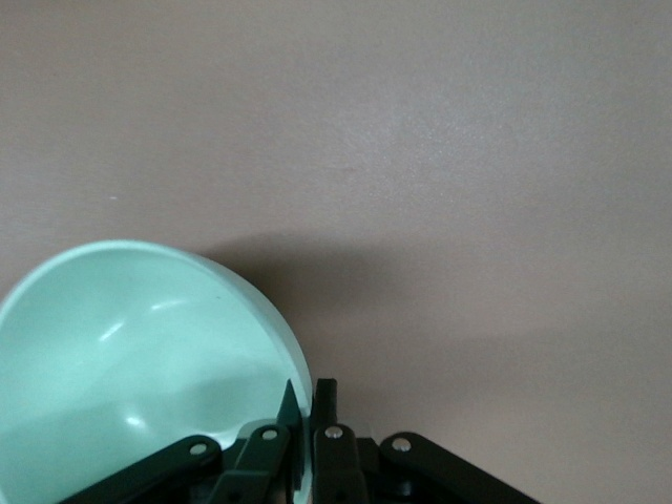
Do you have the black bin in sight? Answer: No.
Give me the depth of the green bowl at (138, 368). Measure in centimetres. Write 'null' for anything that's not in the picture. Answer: 18.0 cm.
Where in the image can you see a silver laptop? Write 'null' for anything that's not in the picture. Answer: null
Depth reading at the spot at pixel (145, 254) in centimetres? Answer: 15.1 cm.
